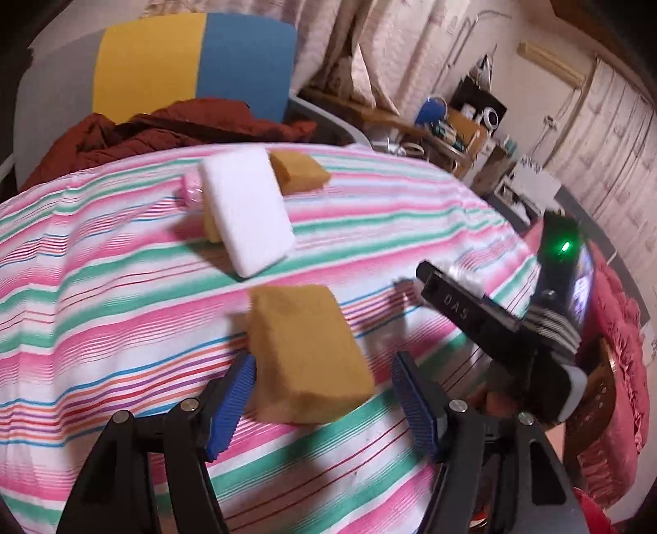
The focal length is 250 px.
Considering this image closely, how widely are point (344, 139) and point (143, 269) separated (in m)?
0.684

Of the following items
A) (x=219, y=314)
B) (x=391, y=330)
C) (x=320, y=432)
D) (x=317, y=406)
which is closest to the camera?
(x=317, y=406)

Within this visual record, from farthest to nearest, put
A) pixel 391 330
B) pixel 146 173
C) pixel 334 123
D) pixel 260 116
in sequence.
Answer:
pixel 260 116
pixel 334 123
pixel 146 173
pixel 391 330

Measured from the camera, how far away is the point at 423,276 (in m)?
0.214

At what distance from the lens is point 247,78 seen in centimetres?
64.7

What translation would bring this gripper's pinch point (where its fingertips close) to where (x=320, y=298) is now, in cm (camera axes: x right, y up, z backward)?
(-0.1, 2.8, -1.2)

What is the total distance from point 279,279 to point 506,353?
0.174 m

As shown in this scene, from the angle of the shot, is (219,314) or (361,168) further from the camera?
(361,168)

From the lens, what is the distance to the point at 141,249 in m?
0.176

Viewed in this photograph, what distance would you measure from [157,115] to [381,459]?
0.627m

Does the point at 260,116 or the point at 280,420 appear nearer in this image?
the point at 280,420

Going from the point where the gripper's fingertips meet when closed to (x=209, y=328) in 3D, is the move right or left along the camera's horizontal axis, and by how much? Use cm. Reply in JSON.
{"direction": "left", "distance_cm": 7.7}

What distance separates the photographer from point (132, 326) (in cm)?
13.6

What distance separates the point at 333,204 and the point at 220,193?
176 mm

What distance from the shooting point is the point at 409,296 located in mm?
238

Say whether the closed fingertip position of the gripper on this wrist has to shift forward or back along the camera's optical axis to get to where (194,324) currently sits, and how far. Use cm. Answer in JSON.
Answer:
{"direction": "forward", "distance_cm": 2.5}

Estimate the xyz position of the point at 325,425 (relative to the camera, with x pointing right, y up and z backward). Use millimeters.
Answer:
(2, -86, -139)

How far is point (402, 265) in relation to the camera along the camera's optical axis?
269mm

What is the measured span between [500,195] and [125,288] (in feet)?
9.565

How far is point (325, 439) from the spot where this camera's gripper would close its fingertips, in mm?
58

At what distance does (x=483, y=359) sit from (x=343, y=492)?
187 mm

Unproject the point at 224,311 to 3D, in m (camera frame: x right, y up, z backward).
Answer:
(-0.070, -0.018, -0.171)

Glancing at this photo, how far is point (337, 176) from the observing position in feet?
1.197

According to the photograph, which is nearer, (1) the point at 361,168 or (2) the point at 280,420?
(2) the point at 280,420

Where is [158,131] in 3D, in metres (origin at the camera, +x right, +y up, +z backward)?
(-0.323, 0.304, -0.346)

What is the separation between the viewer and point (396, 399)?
0.533 feet

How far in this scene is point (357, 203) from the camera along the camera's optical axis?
33.0cm
